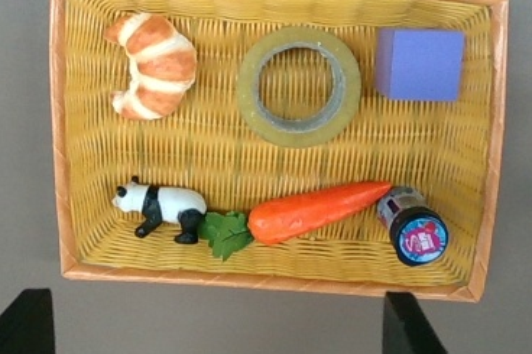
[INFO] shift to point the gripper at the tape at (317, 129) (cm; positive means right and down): (+7, -2)
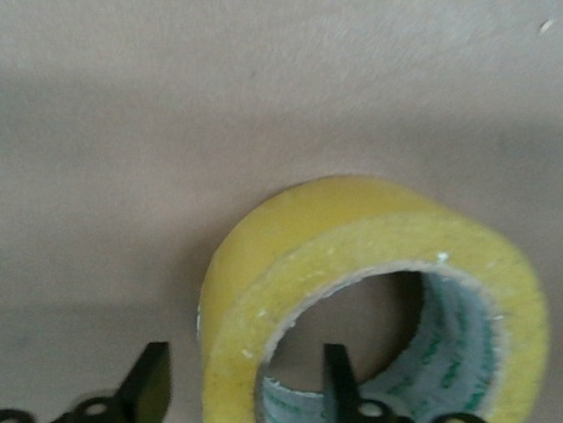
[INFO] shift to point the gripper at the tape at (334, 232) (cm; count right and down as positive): (+3, -6)
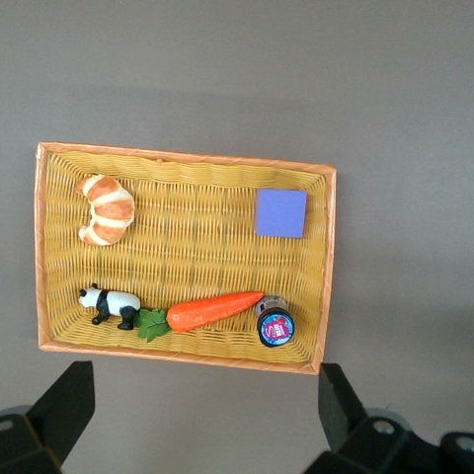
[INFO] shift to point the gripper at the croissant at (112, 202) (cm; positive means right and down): (-15, -8)
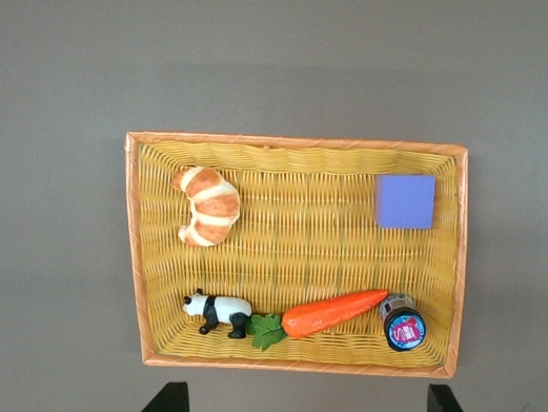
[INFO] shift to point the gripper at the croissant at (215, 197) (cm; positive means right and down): (-13, -10)
